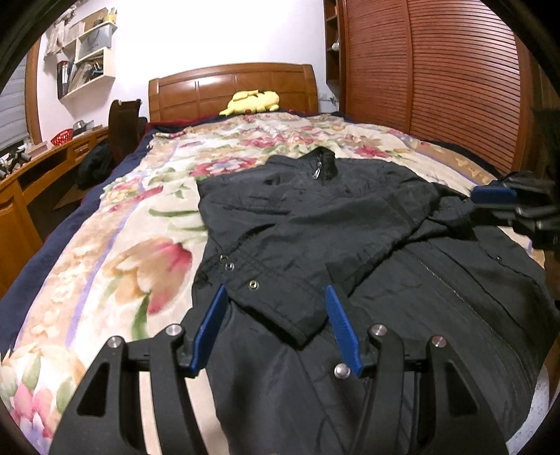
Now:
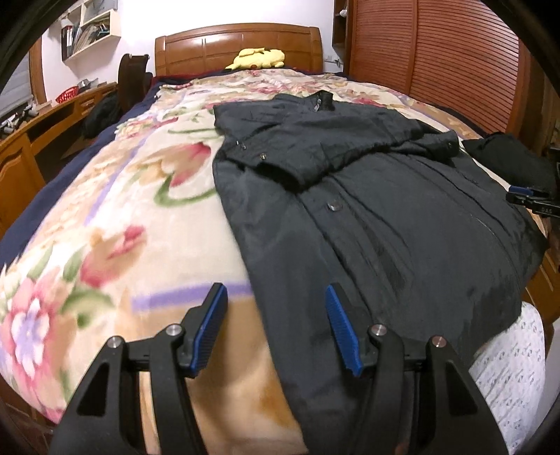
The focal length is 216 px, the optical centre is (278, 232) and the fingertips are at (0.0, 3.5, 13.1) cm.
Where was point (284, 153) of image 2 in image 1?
[280, 284]
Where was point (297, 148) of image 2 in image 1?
[296, 270]
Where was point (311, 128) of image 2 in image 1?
[313, 226]
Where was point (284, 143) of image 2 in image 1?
[280, 259]
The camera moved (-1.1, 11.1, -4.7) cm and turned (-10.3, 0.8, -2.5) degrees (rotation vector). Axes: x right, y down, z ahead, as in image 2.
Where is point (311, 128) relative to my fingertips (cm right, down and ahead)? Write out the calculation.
Match in image 1: (313, 226)
Lens distortion: too large to triangulate
Depth ≈ 30.5 cm
Right of the camera ≈ 5.2 cm
Down from the camera ≈ -16.2 cm
Offset = (right, down, depth) − fingertips = (5.2, -16.2, 30.5) − (0.0, 3.5, 13.1) = (5.2, -19.7, 17.4) cm
Between the fingers? no
